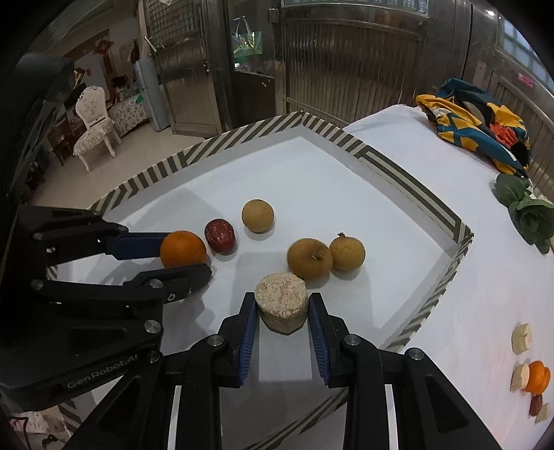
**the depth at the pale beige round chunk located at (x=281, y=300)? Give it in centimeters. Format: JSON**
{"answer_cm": 11.1}

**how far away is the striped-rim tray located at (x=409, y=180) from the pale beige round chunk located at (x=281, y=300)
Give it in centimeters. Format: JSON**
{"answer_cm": 14.7}

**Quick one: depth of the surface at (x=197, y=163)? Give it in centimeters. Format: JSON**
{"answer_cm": 19.1}

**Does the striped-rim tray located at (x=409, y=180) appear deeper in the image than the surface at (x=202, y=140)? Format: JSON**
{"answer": false}

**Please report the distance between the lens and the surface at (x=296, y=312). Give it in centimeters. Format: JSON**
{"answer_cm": 10.7}

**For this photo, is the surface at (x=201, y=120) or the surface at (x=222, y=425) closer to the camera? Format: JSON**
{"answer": "surface at (x=222, y=425)"}

